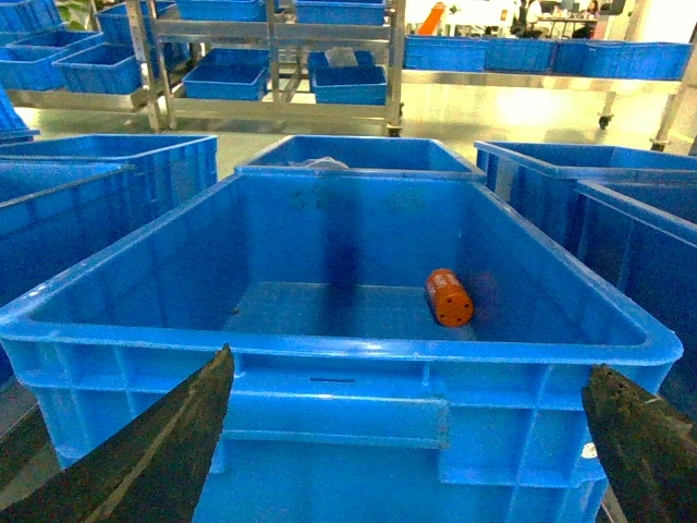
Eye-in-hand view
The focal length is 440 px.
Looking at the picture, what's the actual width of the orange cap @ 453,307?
Somewhere near 4.1 centimetres.
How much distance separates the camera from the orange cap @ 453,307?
About 51.8 centimetres.
